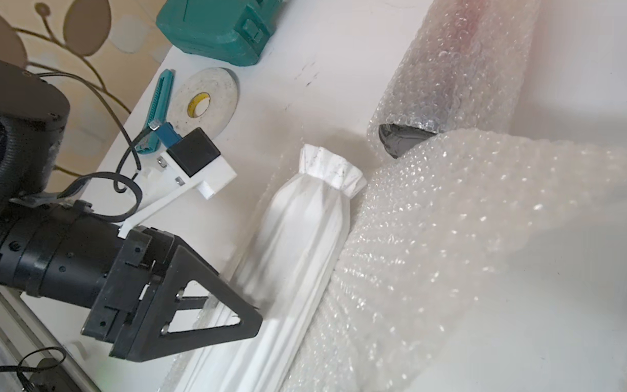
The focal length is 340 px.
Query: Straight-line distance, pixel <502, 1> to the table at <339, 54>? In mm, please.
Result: Approximately 213 mm.
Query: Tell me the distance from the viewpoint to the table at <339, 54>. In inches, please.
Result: Maybe 18.2 in.
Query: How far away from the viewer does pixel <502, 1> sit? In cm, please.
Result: Its depth is about 29.2 cm.
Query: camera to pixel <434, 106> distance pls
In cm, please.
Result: Maybe 20.2 cm.
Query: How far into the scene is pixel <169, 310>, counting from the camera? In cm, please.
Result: The camera is 23.4 cm from pixel <169, 310>.
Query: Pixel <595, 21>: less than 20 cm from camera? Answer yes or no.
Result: No.
